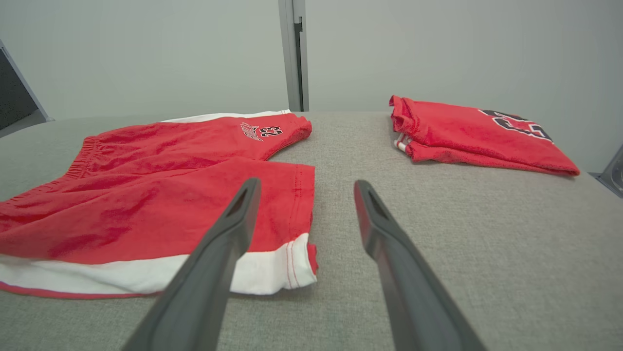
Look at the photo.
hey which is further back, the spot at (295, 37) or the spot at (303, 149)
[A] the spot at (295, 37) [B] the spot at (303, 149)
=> [A]
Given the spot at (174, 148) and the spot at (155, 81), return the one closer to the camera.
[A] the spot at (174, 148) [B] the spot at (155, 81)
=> [A]
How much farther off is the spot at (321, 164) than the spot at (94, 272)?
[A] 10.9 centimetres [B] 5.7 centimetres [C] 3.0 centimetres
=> [A]
